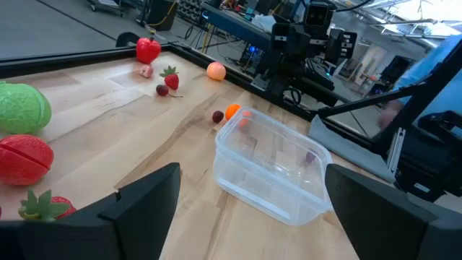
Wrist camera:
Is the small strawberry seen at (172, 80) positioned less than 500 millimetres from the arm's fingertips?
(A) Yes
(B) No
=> A
